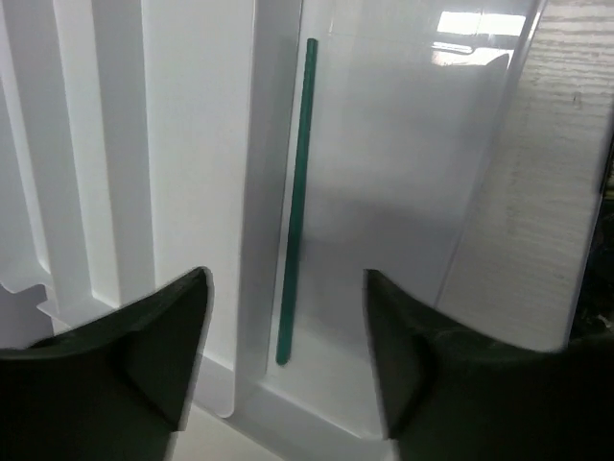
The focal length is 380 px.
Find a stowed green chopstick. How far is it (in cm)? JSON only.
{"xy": [299, 187], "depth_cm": 20.1}
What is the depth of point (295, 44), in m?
0.18
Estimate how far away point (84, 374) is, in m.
0.07
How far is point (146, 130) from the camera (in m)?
0.24
